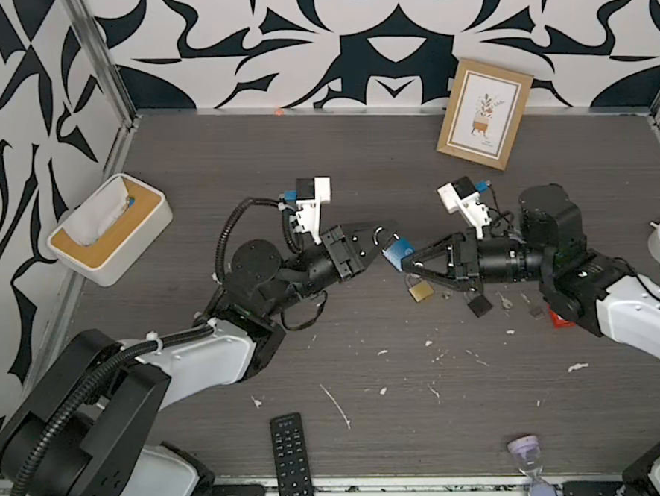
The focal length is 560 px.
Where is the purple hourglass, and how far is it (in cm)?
(544, 492), 75.6 cm
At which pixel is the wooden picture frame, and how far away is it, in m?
(485, 110), 1.117 m
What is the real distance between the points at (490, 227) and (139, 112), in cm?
87.9
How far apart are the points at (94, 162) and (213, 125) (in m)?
0.253
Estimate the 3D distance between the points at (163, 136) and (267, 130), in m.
0.227
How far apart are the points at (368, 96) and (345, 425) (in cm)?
68.5
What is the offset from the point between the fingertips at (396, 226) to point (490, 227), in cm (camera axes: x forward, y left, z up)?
-1.4, -12.3, -0.1
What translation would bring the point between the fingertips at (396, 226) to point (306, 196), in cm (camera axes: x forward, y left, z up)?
-1.4, 12.0, 4.1
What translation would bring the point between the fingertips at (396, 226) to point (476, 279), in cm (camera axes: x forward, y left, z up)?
-7.6, -9.3, -5.7
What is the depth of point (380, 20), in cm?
111.9
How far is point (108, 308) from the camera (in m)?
0.956
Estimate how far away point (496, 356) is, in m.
0.900
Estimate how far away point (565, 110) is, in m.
1.293
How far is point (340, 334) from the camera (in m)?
0.921
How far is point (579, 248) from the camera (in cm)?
65.9
